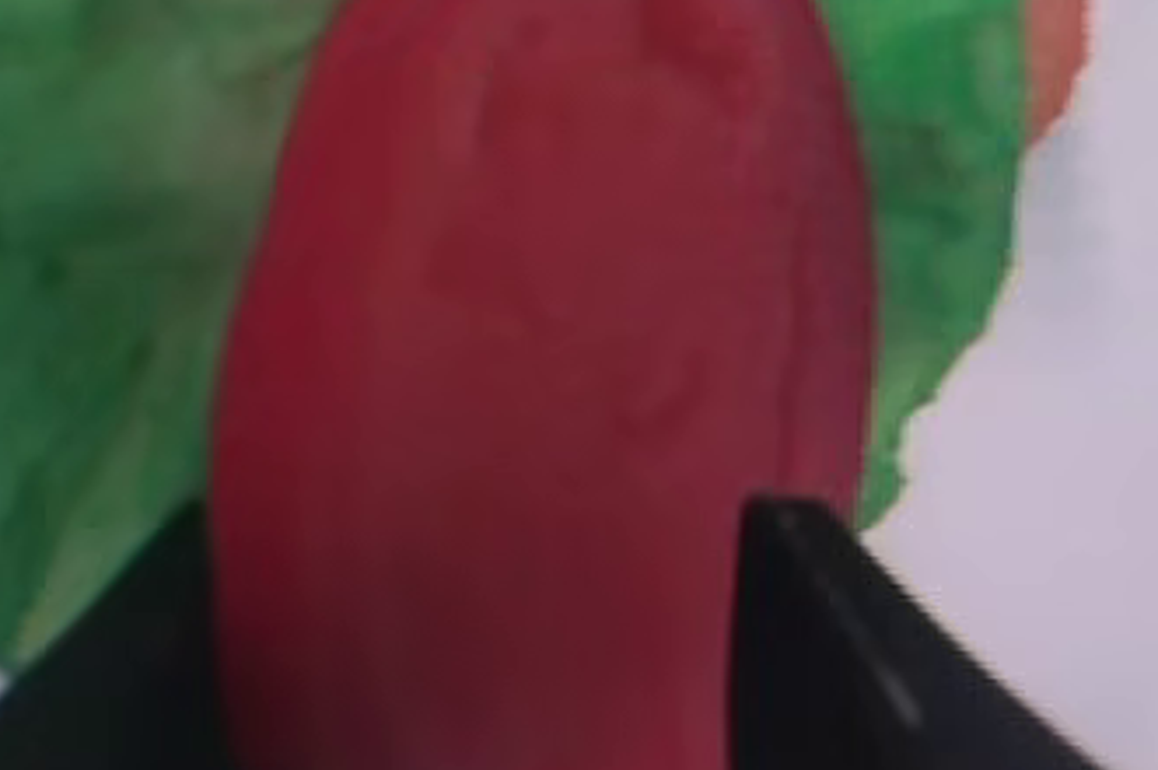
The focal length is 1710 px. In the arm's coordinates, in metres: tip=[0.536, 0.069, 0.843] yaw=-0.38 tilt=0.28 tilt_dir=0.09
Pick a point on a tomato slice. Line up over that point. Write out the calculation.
Tomato slice: at (558, 299)
Spot straight below the gripper: (511, 565)
Offset right in the picture ≈ 0.004 m
Offset up in the picture ≈ 0.020 m
Picture right, in the arm's axes = (cos(yaw), sin(yaw)) = (cos(-0.38), sin(-0.38)) = (0.929, -0.371)
Picture up, in the arm's axes = (-sin(yaw), cos(yaw)) = (0.371, 0.929)
Move = offset right × picture right + offset up × picture up = 0.004 × (0.929, -0.371) + 0.020 × (0.371, 0.929) = (0.011, 0.017) m
New position = tip + move = (0.536, 0.069) + (0.011, 0.017) = (0.547, 0.086) m
Distance to move = √(0.011² + 0.017²) = 0.02025 m
Already lined up (within 0.02 m)? 0.02025 ≥ 0.02, so no
